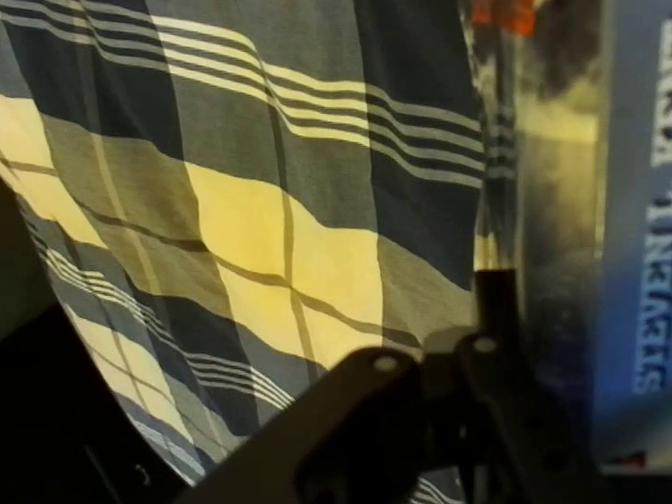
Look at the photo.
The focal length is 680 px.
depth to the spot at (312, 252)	45.2 centimetres
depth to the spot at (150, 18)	41.8 centimetres
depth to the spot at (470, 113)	30.1 centimetres
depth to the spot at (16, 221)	211.8 centimetres
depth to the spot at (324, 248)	44.0 centimetres
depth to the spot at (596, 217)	9.0 centimetres
